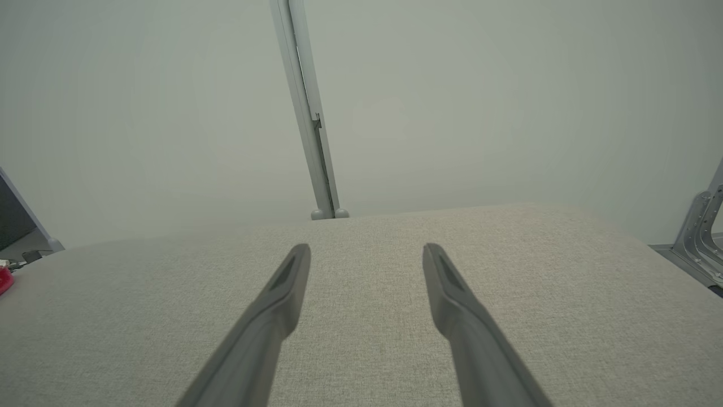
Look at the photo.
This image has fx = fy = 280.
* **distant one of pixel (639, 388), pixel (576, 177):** pixel (576, 177)
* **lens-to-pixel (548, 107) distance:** 62.9 centimetres
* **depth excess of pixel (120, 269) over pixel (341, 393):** 20.6 centimetres
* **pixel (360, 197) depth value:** 79.1 centimetres
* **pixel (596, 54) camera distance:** 56.8 centimetres
